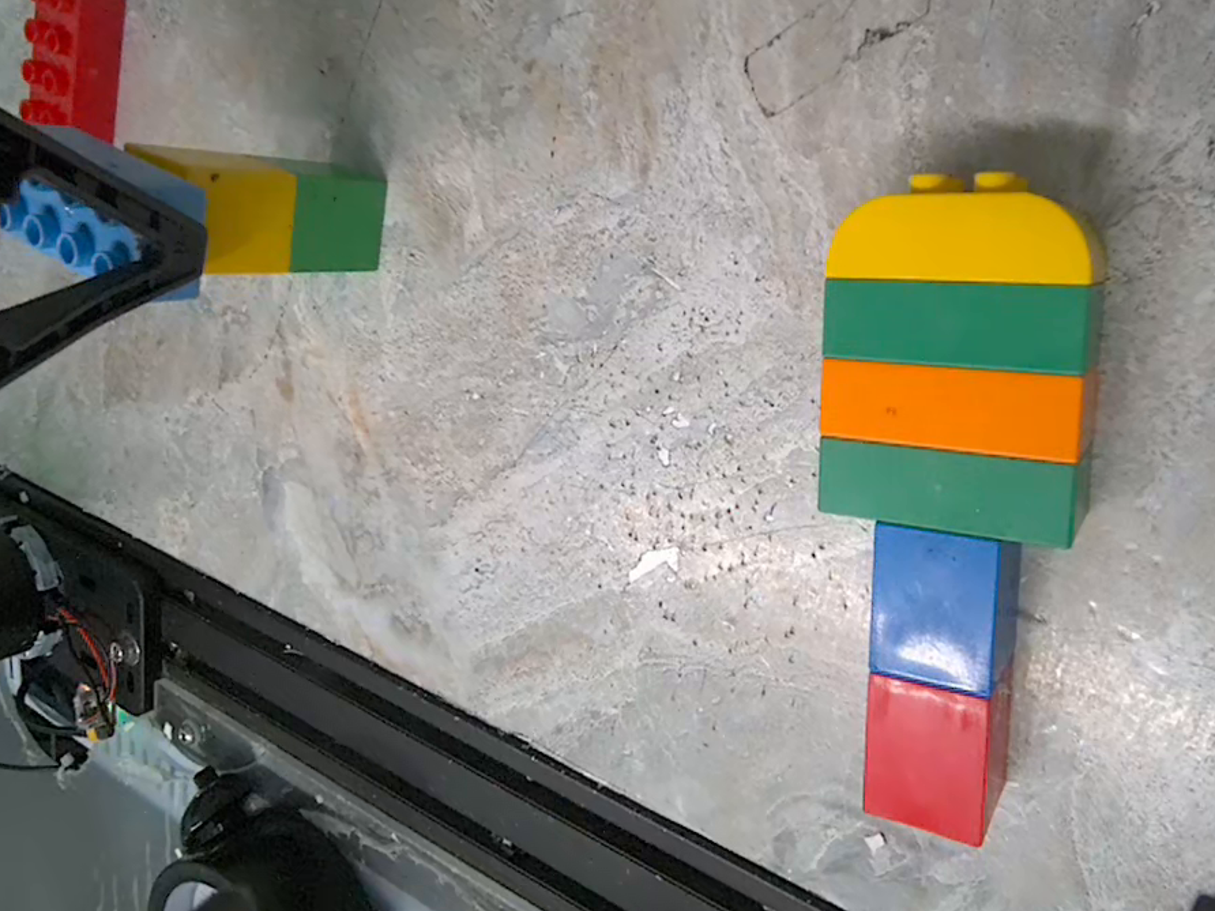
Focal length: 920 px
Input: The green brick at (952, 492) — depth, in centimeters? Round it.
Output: 23 cm, roughly.
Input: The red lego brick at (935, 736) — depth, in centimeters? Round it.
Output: 24 cm, roughly.
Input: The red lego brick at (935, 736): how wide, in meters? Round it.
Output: Something like 0.04 m.
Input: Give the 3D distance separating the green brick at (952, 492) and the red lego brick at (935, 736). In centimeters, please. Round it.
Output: Around 6 cm, point to point.
